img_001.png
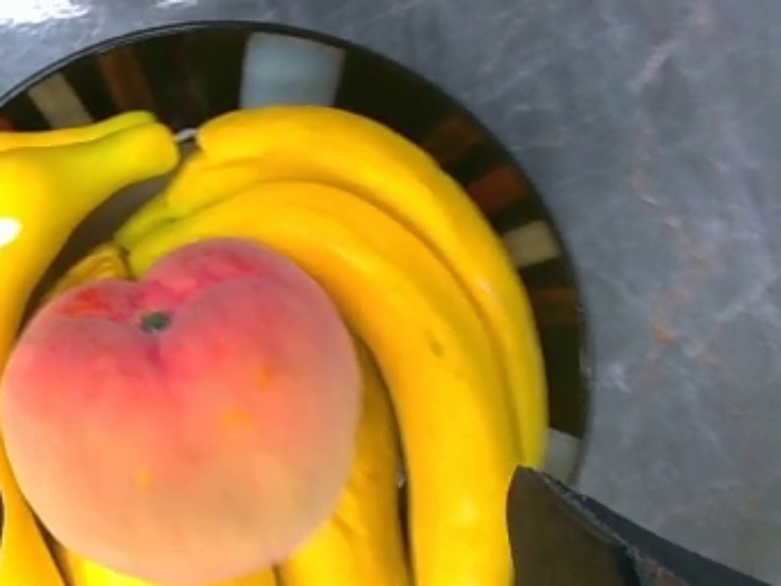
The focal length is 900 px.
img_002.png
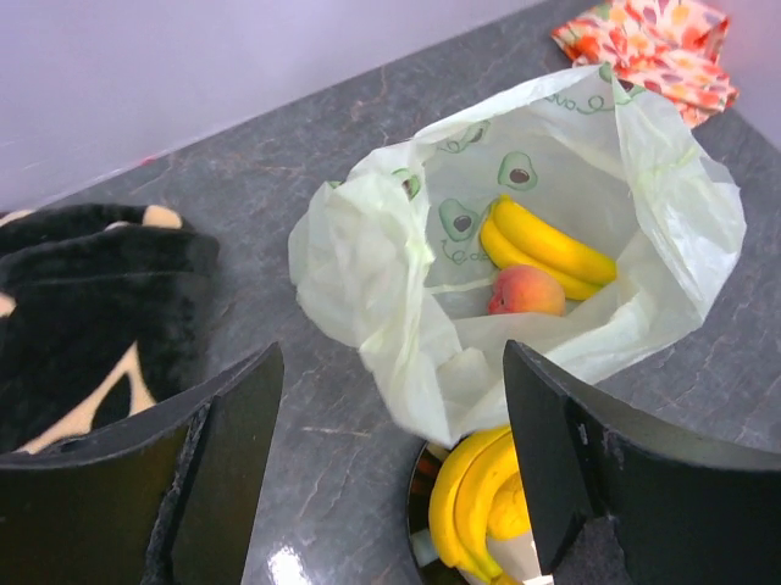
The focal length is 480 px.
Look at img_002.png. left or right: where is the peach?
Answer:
right
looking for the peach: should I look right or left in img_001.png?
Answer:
left
